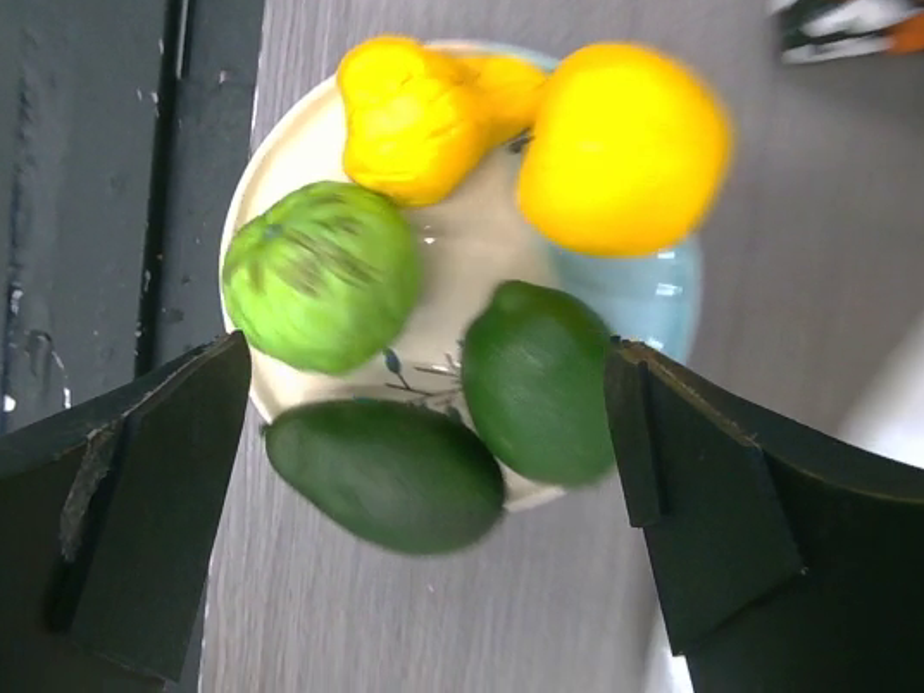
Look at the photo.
farther from camera: the plate or the dark green avocado? Answer: the plate
Find the true width of the dark green avocado. Answer: roughly 5.3 cm
How long is the dark green avocado, measured along its longest visible side? Answer: roughly 9.6 cm
Distance between the dark green avocado at column 387, row 473 and the plate at column 645, row 297 please Answer: roughly 13.8 cm
